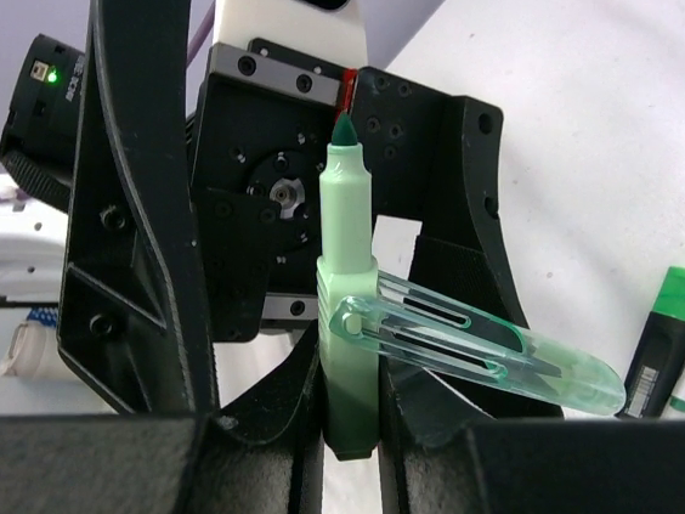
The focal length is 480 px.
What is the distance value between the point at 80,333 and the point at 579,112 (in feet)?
1.31

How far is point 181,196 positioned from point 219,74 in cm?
5.6

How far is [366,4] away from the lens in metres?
0.58

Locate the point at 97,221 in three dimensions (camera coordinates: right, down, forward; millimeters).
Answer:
(-65, -9, 129)

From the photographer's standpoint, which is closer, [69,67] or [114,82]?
[114,82]

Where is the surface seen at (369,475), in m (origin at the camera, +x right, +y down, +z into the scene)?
(0.025, 0.198, 0.430)

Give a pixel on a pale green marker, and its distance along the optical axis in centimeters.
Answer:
(347, 266), 10.0 centimeters

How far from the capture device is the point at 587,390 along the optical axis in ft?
0.37

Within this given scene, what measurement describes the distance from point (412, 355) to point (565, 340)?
0.953 feet

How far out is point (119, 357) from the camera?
125mm

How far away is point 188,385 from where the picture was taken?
10.0cm

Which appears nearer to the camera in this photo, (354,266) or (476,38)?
(354,266)

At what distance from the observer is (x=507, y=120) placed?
44.1 centimetres

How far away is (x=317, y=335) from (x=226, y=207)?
52mm

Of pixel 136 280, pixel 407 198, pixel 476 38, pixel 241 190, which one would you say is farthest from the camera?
pixel 476 38

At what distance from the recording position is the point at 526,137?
0.42 metres

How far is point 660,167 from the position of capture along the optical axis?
333 millimetres

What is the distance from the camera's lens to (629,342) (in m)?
0.31
